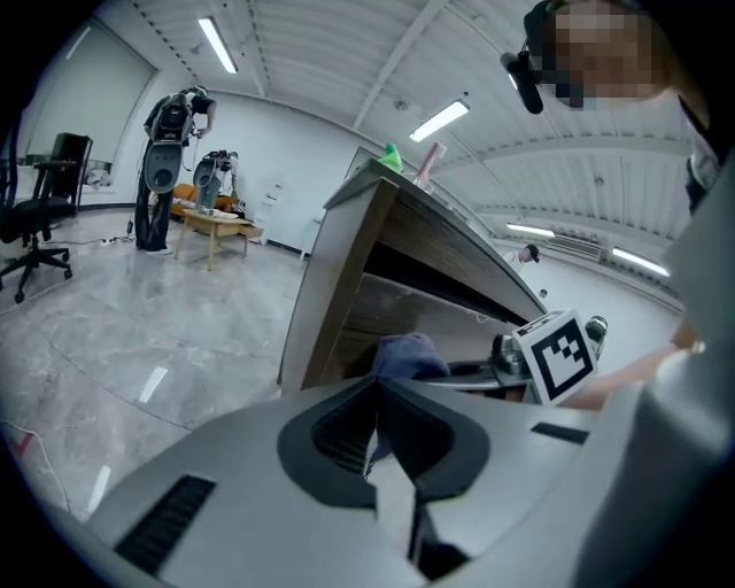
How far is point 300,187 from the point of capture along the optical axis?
9.421ft

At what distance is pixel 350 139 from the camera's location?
110.16 inches

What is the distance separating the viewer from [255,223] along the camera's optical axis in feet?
8.61

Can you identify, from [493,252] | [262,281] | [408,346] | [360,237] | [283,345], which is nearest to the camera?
[360,237]

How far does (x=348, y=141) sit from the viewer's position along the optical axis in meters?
2.80

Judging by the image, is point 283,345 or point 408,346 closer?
point 408,346

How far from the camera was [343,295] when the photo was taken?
16.2 centimetres

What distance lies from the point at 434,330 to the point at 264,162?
3.88m

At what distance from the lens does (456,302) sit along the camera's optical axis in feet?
0.78

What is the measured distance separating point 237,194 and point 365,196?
12.468 ft

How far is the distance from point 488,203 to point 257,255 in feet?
16.25

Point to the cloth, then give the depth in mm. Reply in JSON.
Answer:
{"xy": [405, 354], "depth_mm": 159}

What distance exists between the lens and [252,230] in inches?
64.07

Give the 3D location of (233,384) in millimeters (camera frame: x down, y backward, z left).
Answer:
(376, -558, 566)

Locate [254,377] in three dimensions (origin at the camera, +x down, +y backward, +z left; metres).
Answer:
(0.374, -0.642, 0.516)

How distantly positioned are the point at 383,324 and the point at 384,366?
5.0cm

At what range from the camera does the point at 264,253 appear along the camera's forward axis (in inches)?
95.54

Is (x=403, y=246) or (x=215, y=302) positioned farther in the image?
(x=215, y=302)
